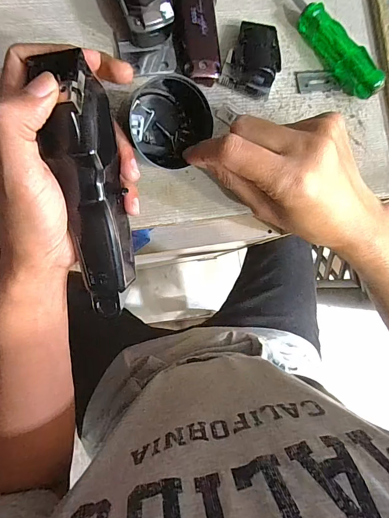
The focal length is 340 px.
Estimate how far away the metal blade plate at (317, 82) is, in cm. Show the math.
Opposite edges: (296, 85), (336, 82)
Physical span ≈ 3.6 cm
Span in the image = √((336 − 296)² + (85 − 82)²) = 40 px
Depth = focal length × physical span / span in the image = 340 × 3.6 / 40 = 30.6 cm
